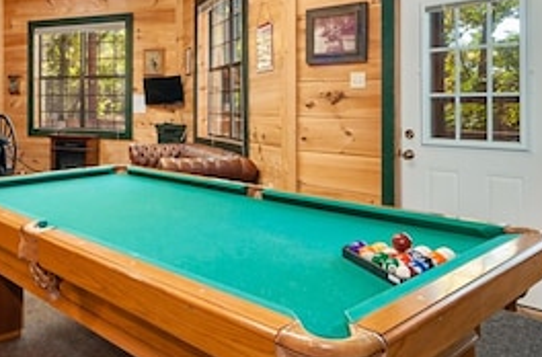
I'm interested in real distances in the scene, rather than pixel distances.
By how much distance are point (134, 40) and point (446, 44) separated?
15.0 feet

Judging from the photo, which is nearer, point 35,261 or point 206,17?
point 35,261

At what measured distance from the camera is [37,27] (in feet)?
23.7

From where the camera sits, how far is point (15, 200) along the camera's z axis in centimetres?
230

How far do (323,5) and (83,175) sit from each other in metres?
2.03

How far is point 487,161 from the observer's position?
347 centimetres

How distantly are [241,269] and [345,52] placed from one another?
2530 millimetres

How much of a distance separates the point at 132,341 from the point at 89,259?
0.28 m

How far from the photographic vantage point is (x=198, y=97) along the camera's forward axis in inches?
249

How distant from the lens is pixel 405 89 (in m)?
3.63

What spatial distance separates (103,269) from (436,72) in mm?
2767

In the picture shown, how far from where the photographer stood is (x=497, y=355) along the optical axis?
2901mm

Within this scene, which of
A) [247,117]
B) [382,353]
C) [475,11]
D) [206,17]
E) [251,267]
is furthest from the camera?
[206,17]

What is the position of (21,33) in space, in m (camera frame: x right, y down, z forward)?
(-3.72, -2.15, 7.26)

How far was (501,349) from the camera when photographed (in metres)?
2.97

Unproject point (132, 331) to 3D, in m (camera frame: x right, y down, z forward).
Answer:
(-0.40, 0.43, 1.53)

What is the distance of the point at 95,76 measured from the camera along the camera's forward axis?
7311 millimetres

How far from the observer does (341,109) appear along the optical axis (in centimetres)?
383

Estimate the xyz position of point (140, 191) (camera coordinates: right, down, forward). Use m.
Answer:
(-0.66, 0.06, 2.63)

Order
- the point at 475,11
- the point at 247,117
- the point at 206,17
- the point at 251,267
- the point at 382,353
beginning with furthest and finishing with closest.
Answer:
the point at 206,17 > the point at 247,117 > the point at 475,11 > the point at 251,267 > the point at 382,353

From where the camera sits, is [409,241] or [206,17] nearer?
[409,241]

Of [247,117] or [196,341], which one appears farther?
[247,117]

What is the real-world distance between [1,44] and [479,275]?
7.72 meters
